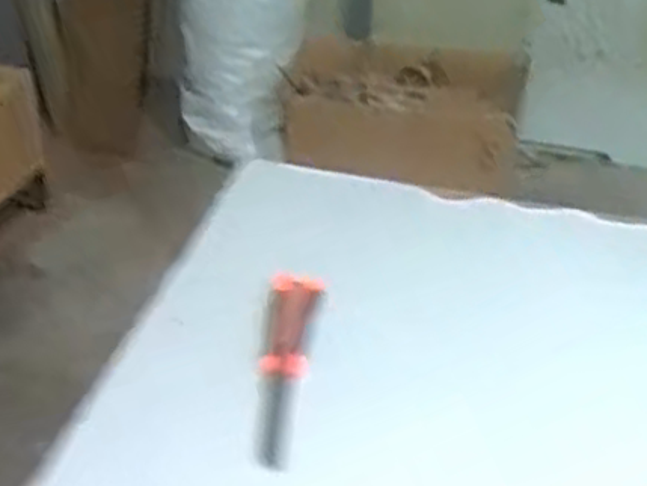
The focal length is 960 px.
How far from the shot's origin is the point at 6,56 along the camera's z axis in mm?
2121

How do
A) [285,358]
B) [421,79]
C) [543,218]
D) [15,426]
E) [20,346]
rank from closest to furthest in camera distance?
[285,358]
[543,218]
[15,426]
[20,346]
[421,79]

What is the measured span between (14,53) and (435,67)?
1015 millimetres

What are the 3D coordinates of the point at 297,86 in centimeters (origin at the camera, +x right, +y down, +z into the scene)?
(-6.9, -41.6, 257.4)

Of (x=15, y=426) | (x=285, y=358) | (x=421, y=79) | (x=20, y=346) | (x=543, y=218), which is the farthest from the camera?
(x=421, y=79)

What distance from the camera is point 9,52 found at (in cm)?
205.1

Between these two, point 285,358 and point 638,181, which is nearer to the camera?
point 285,358

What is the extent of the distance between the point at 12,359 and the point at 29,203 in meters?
0.514

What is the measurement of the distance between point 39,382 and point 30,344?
3.90 inches

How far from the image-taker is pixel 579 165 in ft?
8.629

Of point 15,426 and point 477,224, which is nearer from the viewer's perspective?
point 477,224

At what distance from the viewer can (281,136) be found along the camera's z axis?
2651 mm

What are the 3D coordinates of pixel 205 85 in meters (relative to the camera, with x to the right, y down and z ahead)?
(-0.320, -0.428, 2.607)

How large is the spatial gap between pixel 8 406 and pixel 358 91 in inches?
45.95

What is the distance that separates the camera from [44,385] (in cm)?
217.9

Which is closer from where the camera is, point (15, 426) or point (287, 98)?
point (15, 426)

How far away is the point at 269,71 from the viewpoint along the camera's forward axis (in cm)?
240.5

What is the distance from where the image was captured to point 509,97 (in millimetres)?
2488

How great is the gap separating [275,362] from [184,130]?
218.8 centimetres

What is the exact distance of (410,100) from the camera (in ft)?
8.133

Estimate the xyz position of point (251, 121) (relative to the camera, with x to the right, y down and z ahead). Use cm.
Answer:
(-20.2, -33.8, 267.7)

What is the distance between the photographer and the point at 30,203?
8.225ft

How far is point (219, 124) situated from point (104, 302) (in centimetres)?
66.3
